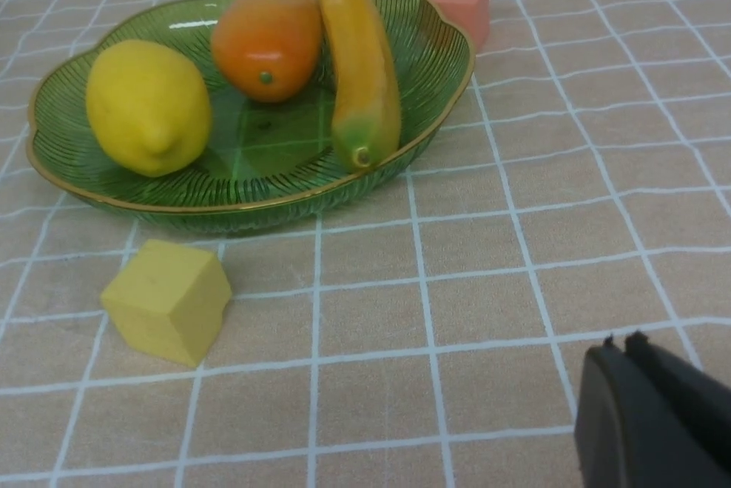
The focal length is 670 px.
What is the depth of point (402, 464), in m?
0.236
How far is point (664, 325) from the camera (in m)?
0.262
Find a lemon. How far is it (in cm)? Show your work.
Position in the image: (149, 111)
Endpoints: (126, 40), (170, 172)
Size in the image = sqrt((170 - 126)^2 + (172 - 40)^2) = 139 px
Physical size: about 7.4 cm
Depth = focal length * physical size / size in the image = 670 * 7.4 / 139 = 35.7 cm
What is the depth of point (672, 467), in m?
0.079
